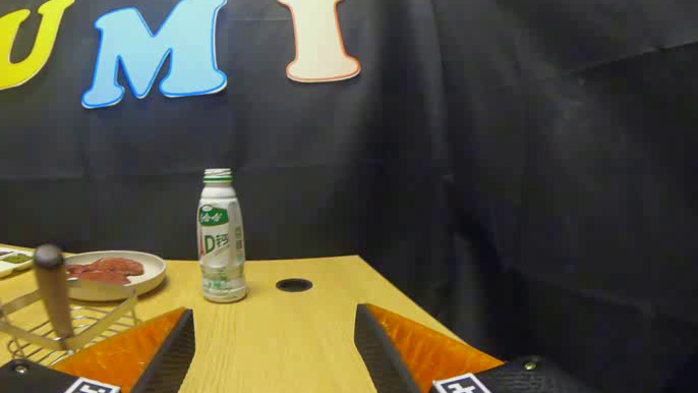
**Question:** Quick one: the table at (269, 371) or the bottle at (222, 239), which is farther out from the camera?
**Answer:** The bottle

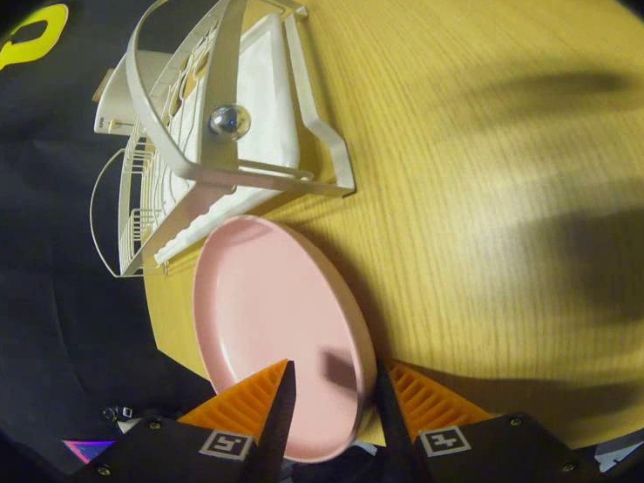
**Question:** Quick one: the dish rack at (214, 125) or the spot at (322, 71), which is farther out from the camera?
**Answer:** The spot at (322, 71)

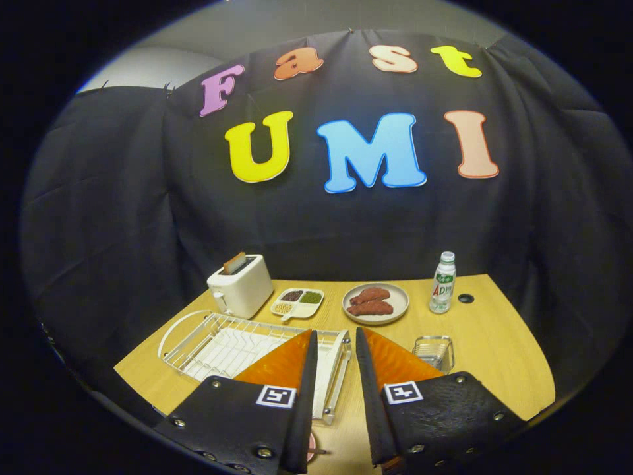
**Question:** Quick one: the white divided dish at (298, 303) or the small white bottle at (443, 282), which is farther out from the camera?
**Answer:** The white divided dish

